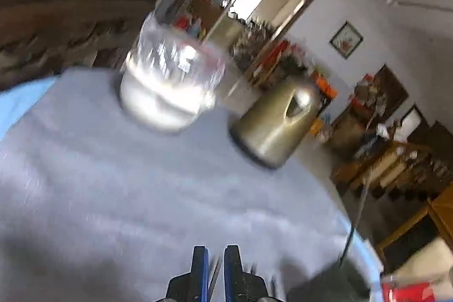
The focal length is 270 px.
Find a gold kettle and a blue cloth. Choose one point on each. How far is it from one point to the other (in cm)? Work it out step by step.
Gold kettle: at (279, 119), depth ≈ 54.4 cm
Blue cloth: at (10, 106), depth ≈ 26.6 cm
Offset across the image ≈ 41.3 cm
Depth offset = 54.4 − 26.6 = 27.8 cm
Distance = √(offset across the image² + depth offset²) = √(41.3² + 27.8²) = 49.8 cm
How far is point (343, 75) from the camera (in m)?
4.145
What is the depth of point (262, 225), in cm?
45.1
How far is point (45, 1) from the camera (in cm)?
24.7
